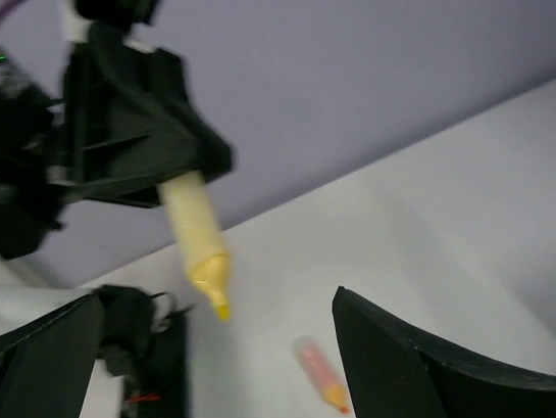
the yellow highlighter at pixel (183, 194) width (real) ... 2 centimeters
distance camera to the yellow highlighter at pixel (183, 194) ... 19 centimeters
